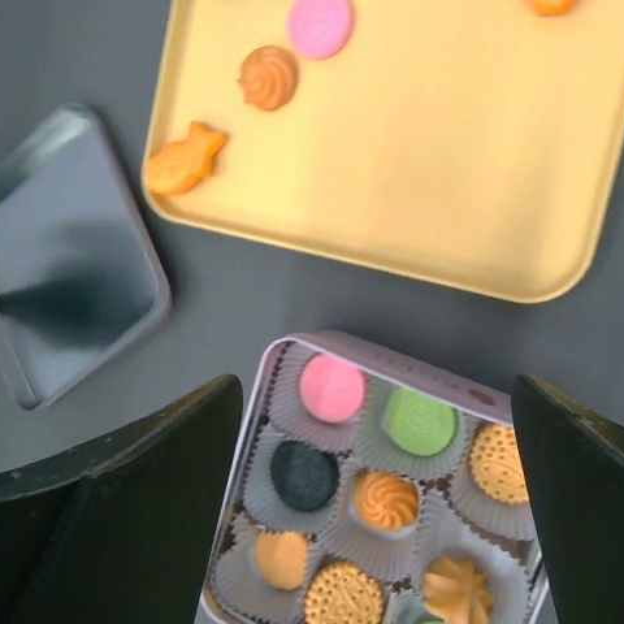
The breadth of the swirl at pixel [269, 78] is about 3.8 cm.
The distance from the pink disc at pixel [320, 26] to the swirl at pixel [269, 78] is 4.6 cm.
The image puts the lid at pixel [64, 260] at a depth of 40.1 cm.
